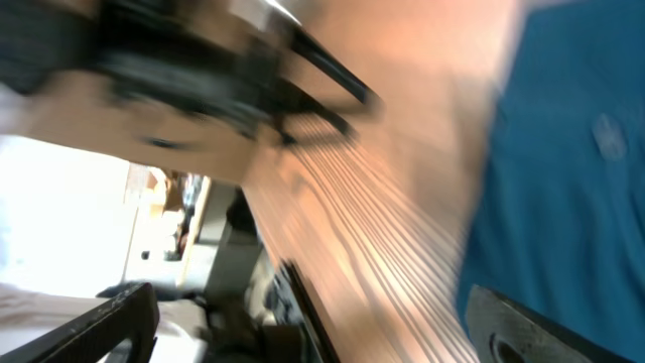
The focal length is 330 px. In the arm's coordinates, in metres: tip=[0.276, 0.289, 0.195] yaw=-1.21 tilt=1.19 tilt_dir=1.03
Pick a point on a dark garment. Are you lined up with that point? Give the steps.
Dark garment: at (556, 248)
Where the gripper would land if lowered vertically: (600, 309)
Gap right in the picture: about -0.014 m
Gap up in the picture: about 0.039 m
Picture right, in the arm's axes = (cos(yaw), sin(yaw)) = (cos(-1.21), sin(-1.21)) = (0.353, -0.936)
Picture up, in the arm's axes = (-sin(yaw), cos(yaw)) = (0.936, 0.353)
Move = gap right * picture right + gap up * picture up = -0.014 * (0.353, -0.936) + 0.039 * (0.936, 0.353) = (0.032, 0.027) m
Target = tip + move = (0.276, 0.289) + (0.032, 0.027) = (0.308, 0.316) m
Distance to move = sqrt(0.032^2 + 0.027^2) = 0.042 m
Lined up (within 0.02 m)? 0.042 >= 0.02, so no
